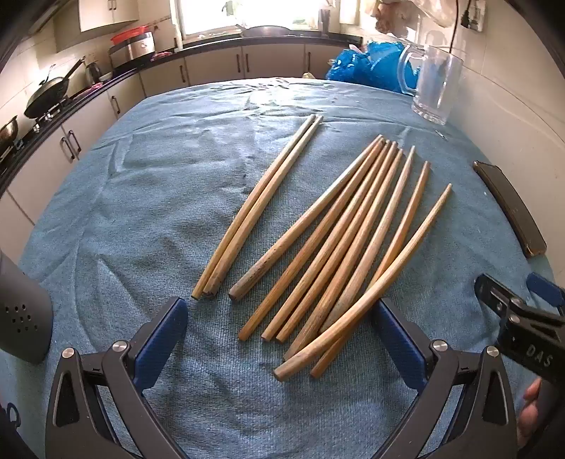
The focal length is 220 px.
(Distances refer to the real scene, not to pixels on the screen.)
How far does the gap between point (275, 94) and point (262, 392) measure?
376 mm

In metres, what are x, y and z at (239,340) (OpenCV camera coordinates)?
(-0.022, 0.054, 0.101)

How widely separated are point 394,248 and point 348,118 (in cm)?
20.6

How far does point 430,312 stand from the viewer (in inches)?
4.18

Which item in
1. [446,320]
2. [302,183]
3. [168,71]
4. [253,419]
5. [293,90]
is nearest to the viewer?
[253,419]

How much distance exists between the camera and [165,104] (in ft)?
1.031

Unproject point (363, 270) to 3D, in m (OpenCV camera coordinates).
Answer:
(0.048, 0.020, 0.119)

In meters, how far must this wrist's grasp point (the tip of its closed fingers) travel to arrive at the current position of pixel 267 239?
0.034

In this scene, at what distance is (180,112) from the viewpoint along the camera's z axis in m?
0.275

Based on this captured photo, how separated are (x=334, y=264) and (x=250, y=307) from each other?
5.3cm

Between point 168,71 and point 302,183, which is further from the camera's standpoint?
point 168,71

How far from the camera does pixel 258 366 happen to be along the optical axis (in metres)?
0.093

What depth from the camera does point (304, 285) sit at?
115 millimetres

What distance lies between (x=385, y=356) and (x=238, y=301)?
0.087 m

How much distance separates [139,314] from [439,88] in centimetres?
50.9

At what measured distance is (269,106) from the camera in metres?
0.266

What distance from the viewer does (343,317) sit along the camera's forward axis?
3.88 inches

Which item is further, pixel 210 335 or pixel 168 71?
pixel 168 71

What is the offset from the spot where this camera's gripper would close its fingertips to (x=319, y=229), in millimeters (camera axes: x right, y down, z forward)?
(24, -39, 7)

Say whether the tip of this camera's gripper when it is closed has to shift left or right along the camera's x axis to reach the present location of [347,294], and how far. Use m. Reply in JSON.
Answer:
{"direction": "right", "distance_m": 0.036}

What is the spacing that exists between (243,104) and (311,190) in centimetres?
21.0

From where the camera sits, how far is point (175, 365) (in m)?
0.090

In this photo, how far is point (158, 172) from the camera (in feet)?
0.599

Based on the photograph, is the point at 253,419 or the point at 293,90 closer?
the point at 253,419

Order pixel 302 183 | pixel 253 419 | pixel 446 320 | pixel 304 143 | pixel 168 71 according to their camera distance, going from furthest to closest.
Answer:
pixel 168 71, pixel 304 143, pixel 302 183, pixel 446 320, pixel 253 419

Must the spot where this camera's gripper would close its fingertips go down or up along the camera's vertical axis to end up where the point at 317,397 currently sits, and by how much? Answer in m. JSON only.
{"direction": "down", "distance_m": 0.044}

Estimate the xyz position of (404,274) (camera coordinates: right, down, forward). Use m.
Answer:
(0.080, 0.025, 0.123)
